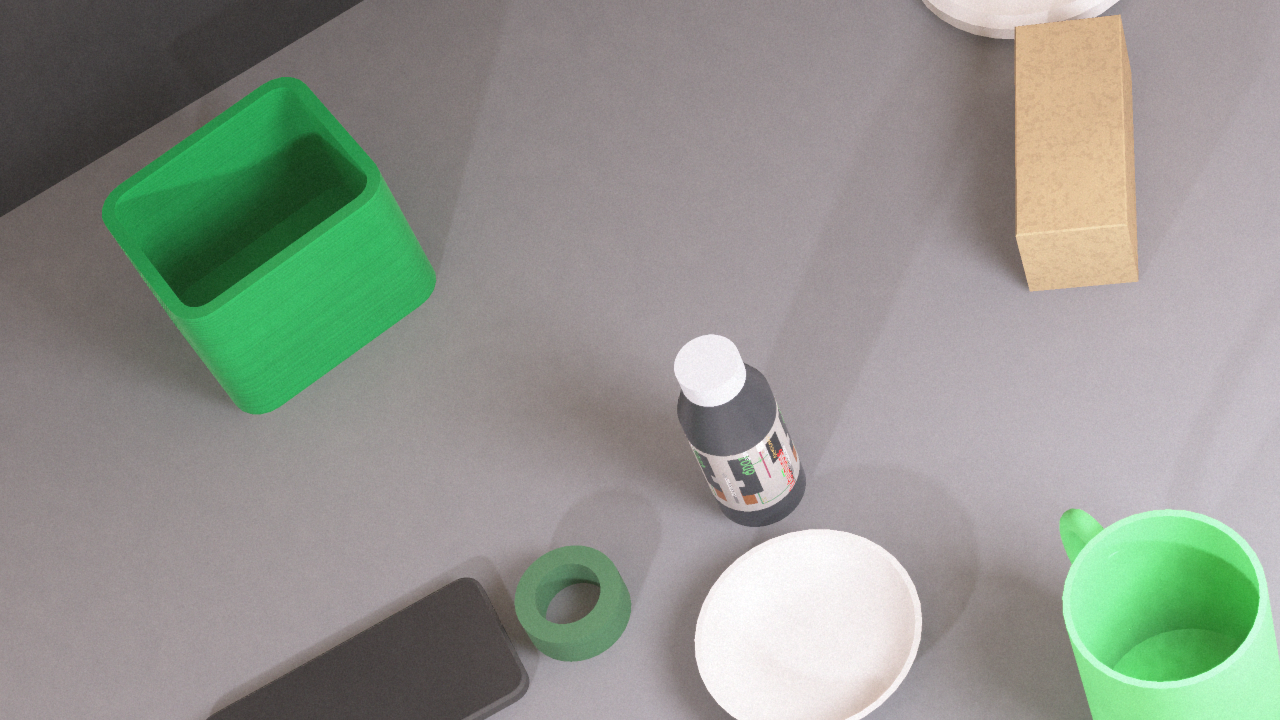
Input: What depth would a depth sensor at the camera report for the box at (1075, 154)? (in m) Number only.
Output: 1.36
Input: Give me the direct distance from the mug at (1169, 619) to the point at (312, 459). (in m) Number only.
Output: 0.44
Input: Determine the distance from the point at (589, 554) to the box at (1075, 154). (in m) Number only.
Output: 0.30
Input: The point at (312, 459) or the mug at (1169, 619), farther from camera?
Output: point at (312, 459)
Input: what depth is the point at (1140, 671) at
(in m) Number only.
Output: 1.25
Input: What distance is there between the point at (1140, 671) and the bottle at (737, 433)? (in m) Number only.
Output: 0.21
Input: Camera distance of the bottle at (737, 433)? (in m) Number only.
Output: 1.28
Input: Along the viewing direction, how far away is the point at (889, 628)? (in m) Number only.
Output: 1.29
